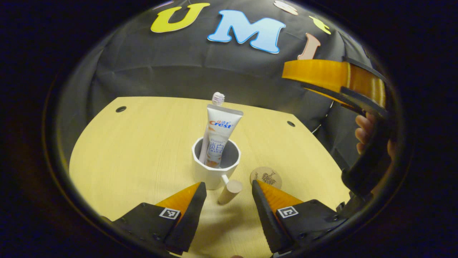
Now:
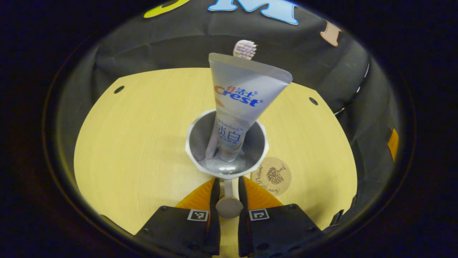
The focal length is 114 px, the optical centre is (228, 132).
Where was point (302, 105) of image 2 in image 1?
[281, 128]
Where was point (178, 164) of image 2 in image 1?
[192, 174]
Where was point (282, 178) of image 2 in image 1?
[274, 180]
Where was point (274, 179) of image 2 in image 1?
[268, 181]
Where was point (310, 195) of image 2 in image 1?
[301, 192]
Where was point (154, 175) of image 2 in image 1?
[170, 184]
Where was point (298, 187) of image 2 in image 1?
[288, 186]
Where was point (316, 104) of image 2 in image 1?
[293, 125]
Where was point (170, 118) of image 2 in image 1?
[180, 139]
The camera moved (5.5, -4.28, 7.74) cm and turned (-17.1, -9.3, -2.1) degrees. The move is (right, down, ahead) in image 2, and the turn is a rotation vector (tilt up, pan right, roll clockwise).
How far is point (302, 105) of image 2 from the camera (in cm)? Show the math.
In image 1: (281, 128)
Lens distortion: too large to triangulate
Depth by eye ≈ 40.2 cm
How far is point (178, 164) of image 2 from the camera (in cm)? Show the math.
In image 1: (192, 174)
Lens distortion: too large to triangulate
Depth by eye ≈ 21.2 cm
